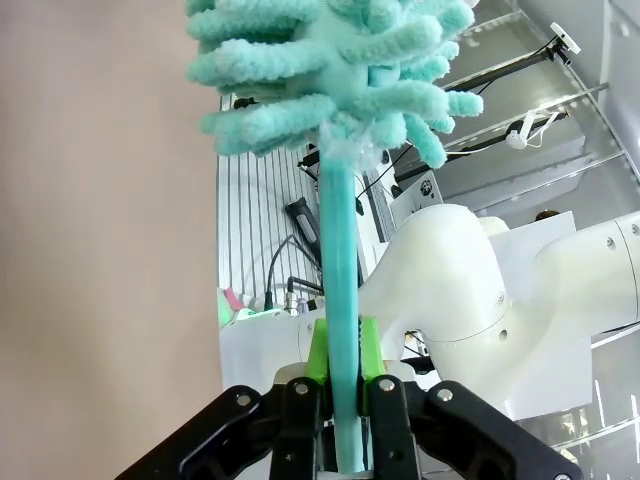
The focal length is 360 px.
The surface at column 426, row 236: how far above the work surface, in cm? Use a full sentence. Relative to the work surface, the height of the surface at column 426, row 236 is 21 centimetres.
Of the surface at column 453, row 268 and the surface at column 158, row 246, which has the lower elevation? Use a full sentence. The one that's lower is the surface at column 158, row 246.
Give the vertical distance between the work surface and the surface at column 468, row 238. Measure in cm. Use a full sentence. Relative to the work surface, the height of the surface at column 468, row 238 is 25 centimetres.
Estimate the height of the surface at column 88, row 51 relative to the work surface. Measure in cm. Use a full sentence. Measured up from the work surface, the surface at column 88, row 51 is at 0 centimetres.
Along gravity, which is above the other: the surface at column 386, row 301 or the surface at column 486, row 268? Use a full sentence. Of the surface at column 386, row 301 and the surface at column 486, row 268, the surface at column 486, row 268 is higher.
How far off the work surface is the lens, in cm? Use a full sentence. The lens's height over the work surface is 26 centimetres.
